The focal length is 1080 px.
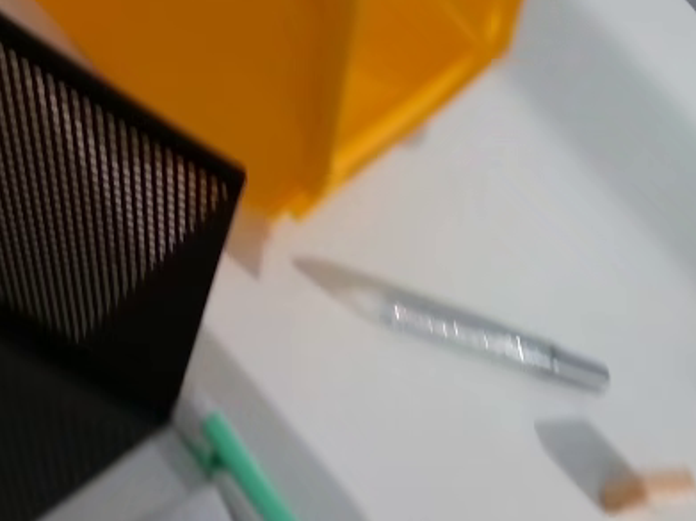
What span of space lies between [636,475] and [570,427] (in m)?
0.032

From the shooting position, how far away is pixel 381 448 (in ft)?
1.278

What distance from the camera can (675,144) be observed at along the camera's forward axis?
1.999ft

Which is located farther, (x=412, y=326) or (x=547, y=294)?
(x=547, y=294)

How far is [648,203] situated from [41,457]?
0.401 meters

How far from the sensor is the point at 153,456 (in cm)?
33.4

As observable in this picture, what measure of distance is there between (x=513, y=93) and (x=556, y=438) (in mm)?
182

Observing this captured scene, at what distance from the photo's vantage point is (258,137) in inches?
13.87

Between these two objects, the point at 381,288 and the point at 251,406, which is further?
the point at 381,288

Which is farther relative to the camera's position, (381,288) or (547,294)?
(547,294)

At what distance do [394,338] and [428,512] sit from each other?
6.7cm

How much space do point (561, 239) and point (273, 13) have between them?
0.231 m

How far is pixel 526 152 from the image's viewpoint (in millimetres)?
526

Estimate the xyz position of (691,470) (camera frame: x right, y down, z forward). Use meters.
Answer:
(0.147, 0.091, 0.488)

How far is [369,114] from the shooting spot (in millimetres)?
424

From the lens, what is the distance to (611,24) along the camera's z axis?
63.2 cm

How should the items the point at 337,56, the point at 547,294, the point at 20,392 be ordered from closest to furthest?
the point at 20,392
the point at 337,56
the point at 547,294

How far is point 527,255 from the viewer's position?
1.608ft

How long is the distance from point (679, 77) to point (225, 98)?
0.376 m

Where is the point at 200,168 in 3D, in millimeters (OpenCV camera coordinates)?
(-36, -22, 260)

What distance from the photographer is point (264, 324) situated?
384 millimetres

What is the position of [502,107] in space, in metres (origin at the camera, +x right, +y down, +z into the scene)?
(0.074, -0.074, 0.533)

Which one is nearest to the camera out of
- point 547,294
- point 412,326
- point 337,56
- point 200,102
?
point 337,56
